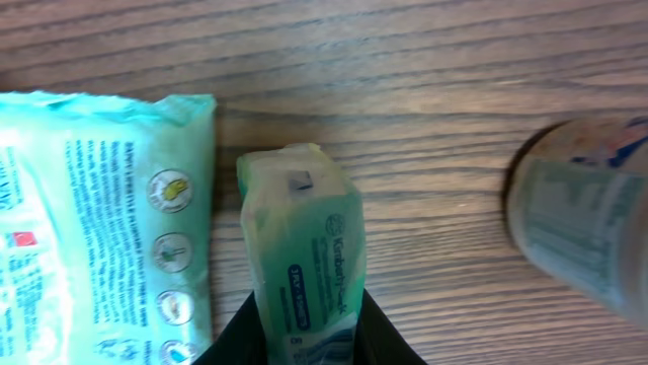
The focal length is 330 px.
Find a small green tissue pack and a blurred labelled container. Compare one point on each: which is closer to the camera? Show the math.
Small green tissue pack: at (304, 243), depth: about 6.9 cm
Blurred labelled container: at (587, 223), depth: about 9.6 cm
Compare the depths: 6.9 < 9.6
Closer to the camera: small green tissue pack
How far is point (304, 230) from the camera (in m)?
0.07
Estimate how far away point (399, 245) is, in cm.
13.6
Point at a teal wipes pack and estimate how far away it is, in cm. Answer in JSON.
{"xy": [101, 223], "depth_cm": 9.6}
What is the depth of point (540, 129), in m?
0.13
